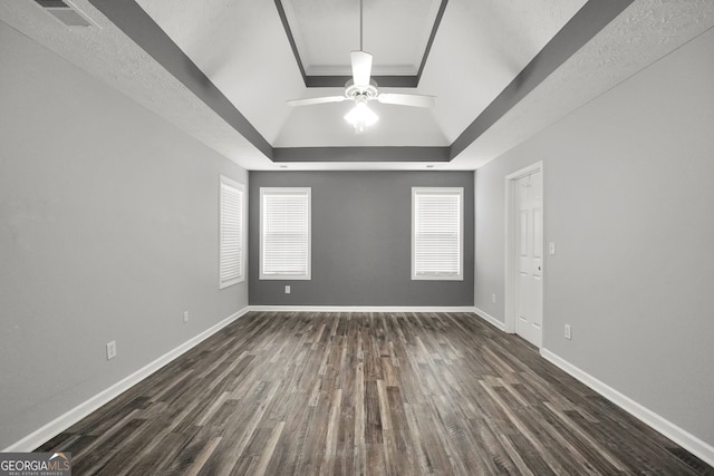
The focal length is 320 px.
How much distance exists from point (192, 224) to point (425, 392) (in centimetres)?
310

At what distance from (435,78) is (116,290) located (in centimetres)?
385

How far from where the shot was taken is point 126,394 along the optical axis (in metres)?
2.59

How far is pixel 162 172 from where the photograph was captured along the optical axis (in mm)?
3170

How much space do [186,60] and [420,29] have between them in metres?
2.30

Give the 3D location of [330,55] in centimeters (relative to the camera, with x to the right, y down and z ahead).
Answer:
(-31, -217, 375)

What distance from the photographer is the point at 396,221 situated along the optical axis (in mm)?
5609

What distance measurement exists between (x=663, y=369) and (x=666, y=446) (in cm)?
46

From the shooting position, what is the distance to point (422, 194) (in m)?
5.62

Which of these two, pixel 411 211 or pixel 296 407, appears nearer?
pixel 296 407

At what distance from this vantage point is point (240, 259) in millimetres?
5262

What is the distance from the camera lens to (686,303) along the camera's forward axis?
198 centimetres

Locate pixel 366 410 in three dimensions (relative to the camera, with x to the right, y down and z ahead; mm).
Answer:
(70, 1277, 2336)

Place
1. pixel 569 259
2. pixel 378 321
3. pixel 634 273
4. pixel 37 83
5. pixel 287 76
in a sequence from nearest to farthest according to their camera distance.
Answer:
pixel 37 83, pixel 634 273, pixel 569 259, pixel 287 76, pixel 378 321

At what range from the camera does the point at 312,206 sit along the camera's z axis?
5629 mm

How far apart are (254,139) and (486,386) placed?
3876 mm

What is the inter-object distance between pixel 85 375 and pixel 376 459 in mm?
2142

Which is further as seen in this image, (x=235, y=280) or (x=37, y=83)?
(x=235, y=280)

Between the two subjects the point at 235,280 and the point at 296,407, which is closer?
the point at 296,407

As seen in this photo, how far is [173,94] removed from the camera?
104 inches

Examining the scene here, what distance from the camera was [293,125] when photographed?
4695 mm

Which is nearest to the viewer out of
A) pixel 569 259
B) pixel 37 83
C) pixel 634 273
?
pixel 37 83

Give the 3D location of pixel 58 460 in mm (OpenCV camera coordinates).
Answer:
(-1678, 1255, 1779)
